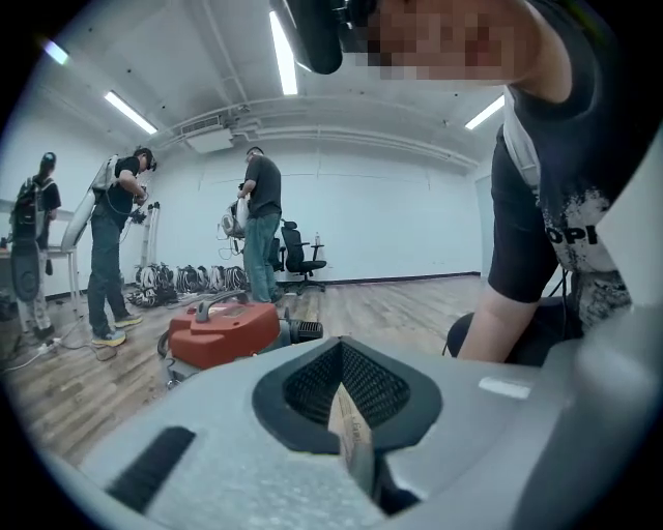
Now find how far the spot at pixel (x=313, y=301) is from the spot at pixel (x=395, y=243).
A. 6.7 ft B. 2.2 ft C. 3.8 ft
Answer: A
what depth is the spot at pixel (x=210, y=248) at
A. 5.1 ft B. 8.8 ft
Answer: B
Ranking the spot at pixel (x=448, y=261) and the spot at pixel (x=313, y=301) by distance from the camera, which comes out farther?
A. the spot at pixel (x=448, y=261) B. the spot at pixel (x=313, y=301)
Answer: A
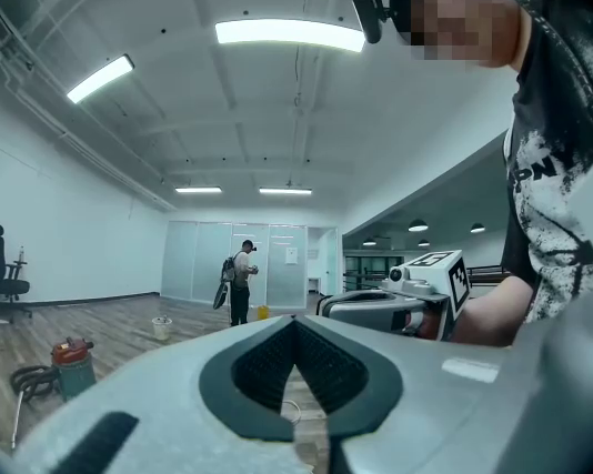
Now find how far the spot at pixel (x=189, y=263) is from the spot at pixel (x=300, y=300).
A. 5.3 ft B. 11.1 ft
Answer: B
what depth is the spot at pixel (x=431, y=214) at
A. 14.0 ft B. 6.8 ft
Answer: A
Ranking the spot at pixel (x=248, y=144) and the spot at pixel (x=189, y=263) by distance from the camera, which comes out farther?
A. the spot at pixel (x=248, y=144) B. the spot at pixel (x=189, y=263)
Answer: B
